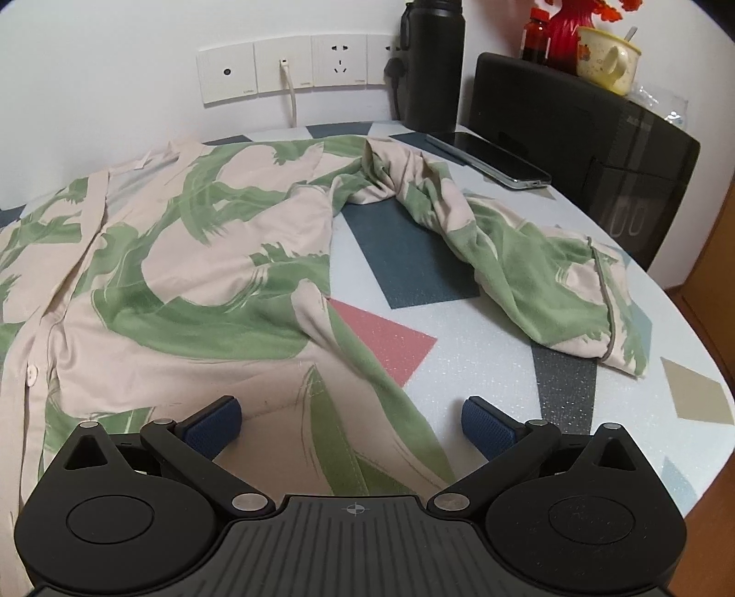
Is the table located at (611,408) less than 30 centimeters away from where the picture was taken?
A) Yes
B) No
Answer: A)
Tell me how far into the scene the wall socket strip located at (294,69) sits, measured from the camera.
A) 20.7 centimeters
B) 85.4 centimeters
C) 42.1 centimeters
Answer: C)
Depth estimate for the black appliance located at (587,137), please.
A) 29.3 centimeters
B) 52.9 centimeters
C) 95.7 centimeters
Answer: A)
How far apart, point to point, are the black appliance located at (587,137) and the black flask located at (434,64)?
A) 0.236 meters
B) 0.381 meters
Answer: A)
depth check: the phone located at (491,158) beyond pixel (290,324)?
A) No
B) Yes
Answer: B)
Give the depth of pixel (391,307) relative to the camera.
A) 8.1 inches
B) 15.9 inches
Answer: A)
